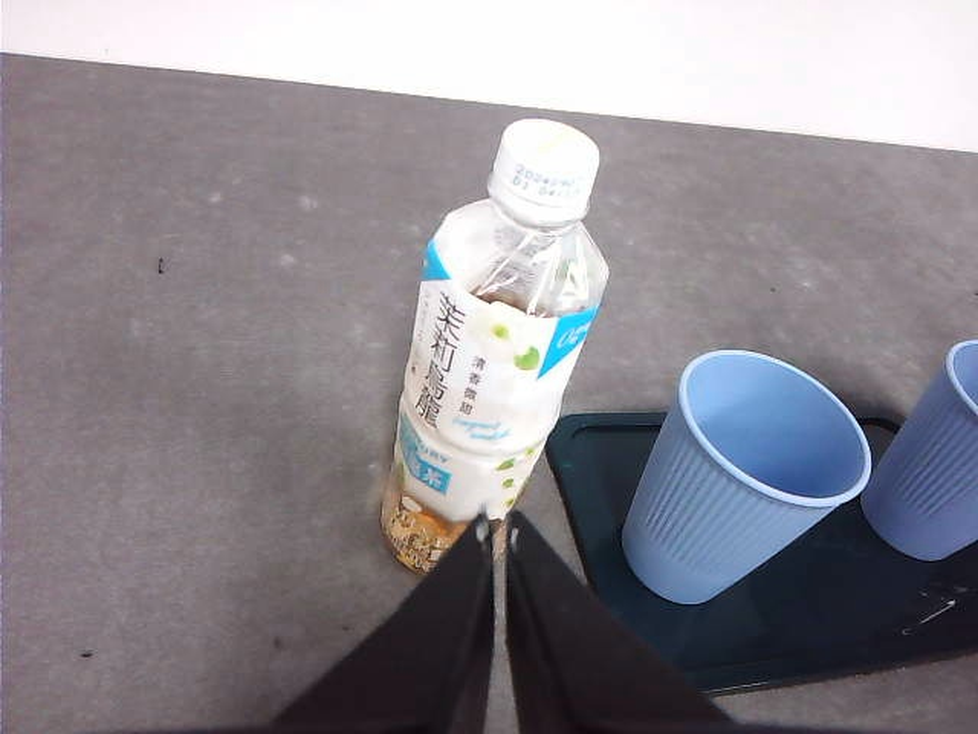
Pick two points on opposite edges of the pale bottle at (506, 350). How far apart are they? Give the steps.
Physical span ~ 6.0 cm
Edge pixels: (413, 334), (575, 362)
Apparent span = sqrt((575 - 413)**2 + (362 - 334)**2) = 164 px
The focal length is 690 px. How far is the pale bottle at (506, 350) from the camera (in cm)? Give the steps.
Distance from the camera = focal length * physical span / apparent span = 690 * 6.0 / 164 = 25.2 cm
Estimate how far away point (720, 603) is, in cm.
34.9
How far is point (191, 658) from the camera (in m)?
0.28
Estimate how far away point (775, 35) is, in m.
0.70
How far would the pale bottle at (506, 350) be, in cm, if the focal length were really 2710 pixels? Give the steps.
Distance from the camera = focal length * physical span / apparent span = 2710 * 6.0 / 164 = 99.1 cm
